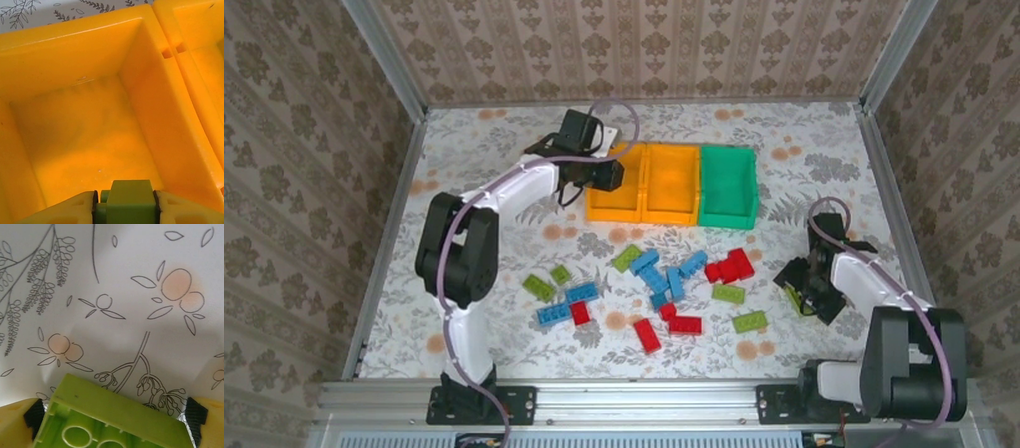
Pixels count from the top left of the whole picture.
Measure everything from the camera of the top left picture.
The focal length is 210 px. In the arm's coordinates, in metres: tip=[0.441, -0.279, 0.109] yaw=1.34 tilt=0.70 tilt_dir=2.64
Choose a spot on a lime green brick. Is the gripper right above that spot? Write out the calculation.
Lime green brick: pixel (130, 211)
Going straight down, the gripper lands at: (125, 202)
Error right in the image ≈ -0.003 m
Error up in the image ≈ -0.001 m
Image right, in the arm's axes = (cos(yaw), sin(yaw)) = (cos(1.34), sin(1.34)) = (0.229, 0.973)
Image up, in the arm's axes = (-sin(yaw), cos(yaw)) = (-0.973, 0.229)
Move = error right × image right + error up × image up = -0.003 × (0.229, 0.973) + (-0.001) × (-0.973, 0.229) = (0.000, -0.003) m
Target = tip + move = (0.441, -0.279) + (0.000, -0.003) = (0.441, -0.282) m
Distance to move = √(0.000² + (-0.003)²) = 0.003 m
Lined up (within 0.02 m)? 0.003 < 0.02, so yes
